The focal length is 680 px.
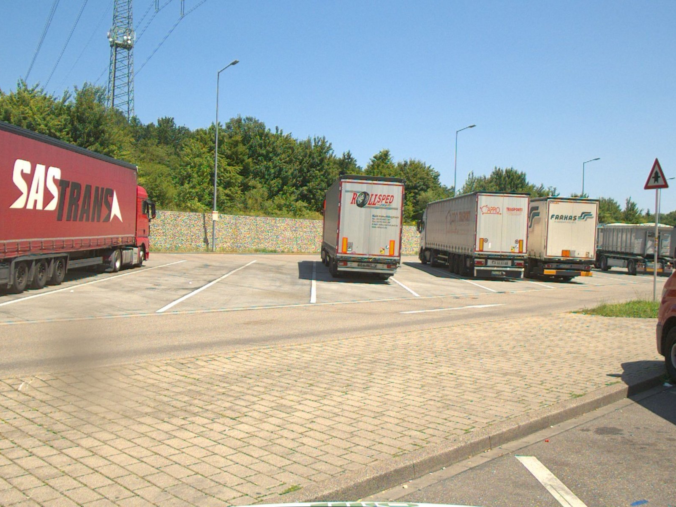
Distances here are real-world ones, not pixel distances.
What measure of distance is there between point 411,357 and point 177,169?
4591cm

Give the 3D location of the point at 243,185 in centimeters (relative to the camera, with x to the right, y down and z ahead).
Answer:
(-768, -531, 5563)

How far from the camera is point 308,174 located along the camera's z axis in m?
59.9

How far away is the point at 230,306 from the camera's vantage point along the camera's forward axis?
1708cm

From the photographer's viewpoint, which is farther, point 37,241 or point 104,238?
point 104,238

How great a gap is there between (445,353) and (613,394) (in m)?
2.46

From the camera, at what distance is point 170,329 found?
1202 centimetres

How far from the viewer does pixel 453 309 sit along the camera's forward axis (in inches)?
683

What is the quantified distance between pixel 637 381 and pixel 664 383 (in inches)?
29.8

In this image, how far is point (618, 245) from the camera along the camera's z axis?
4913 cm

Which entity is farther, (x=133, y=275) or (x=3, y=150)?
(x=133, y=275)

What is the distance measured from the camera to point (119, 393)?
248 inches

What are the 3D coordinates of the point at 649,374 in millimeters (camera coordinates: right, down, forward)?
(3684, 1369, 8136)

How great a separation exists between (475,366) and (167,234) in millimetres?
39823

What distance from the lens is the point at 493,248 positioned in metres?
32.2

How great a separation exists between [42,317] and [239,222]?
1455 inches

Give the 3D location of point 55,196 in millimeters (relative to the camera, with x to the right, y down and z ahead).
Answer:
(-8043, -1541, 19277)

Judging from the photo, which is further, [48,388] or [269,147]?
[269,147]

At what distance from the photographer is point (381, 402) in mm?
6354

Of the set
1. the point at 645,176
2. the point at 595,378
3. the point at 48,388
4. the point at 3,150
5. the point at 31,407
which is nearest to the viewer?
the point at 31,407

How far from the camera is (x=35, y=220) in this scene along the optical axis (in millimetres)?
17961

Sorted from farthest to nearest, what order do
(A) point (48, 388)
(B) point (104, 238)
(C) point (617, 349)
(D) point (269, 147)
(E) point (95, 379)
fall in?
(D) point (269, 147) → (B) point (104, 238) → (C) point (617, 349) → (E) point (95, 379) → (A) point (48, 388)

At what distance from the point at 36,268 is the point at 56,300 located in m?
2.63
